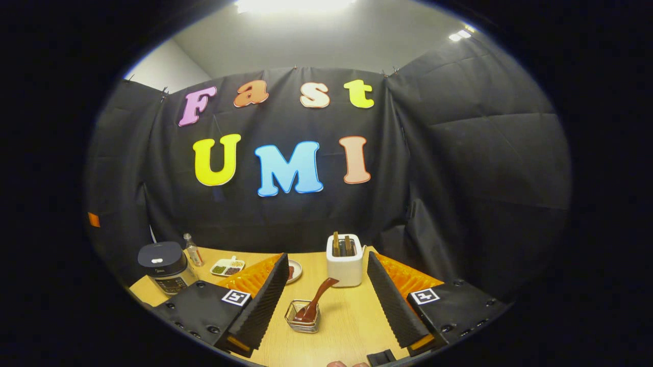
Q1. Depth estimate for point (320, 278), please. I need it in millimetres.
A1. Roughly 538 mm from the viewpoint.

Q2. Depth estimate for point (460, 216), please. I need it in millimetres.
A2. Roughly 561 mm from the viewpoint.

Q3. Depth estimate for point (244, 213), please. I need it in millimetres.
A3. Roughly 782 mm from the viewpoint.

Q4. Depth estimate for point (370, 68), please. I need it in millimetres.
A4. Roughly 1018 mm from the viewpoint.

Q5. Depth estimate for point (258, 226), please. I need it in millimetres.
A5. Roughly 797 mm from the viewpoint.

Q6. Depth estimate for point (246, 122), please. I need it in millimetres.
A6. Roughly 778 mm from the viewpoint.

